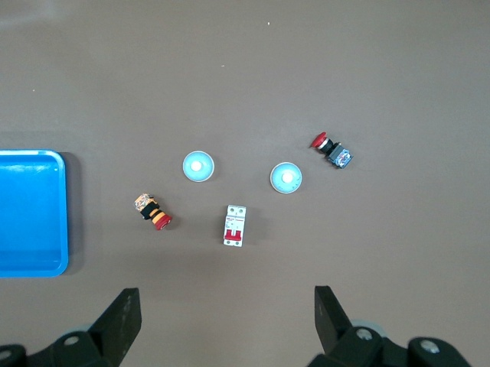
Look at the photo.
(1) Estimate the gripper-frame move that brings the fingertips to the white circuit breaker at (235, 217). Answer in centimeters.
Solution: Move the gripper 0.7 cm left, 5.0 cm down and 40.1 cm forward.
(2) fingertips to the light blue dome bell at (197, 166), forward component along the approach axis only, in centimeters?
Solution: About 42.6 cm, forward only.
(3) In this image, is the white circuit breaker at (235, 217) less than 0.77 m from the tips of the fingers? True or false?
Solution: true
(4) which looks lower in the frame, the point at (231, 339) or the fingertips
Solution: In the frame, the point at (231, 339) appears lower than the fingertips.
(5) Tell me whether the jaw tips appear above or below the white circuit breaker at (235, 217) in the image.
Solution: In the image, the jaw tips are below the white circuit breaker at (235, 217).
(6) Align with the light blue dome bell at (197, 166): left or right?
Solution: Left.
